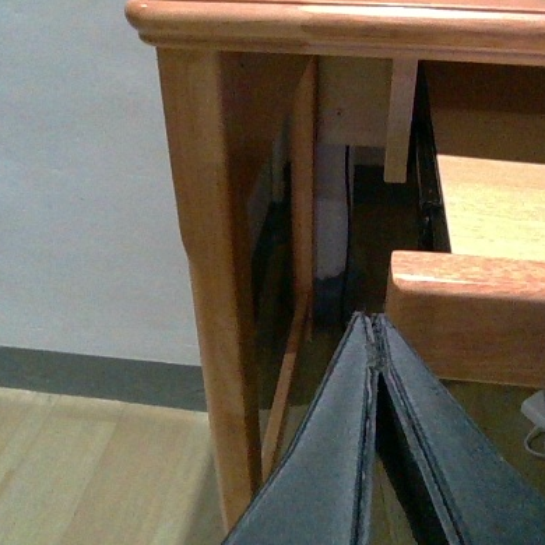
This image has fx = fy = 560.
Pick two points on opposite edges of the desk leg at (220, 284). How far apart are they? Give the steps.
Real span ≈ 4.3 cm
Endpoints: (193, 288), (249, 281)
Span in the image = √((249 - 193)² + (288 - 281)²) = 56 px
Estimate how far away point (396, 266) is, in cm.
20.0
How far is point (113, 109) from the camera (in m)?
0.658
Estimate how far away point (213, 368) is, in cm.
45.6
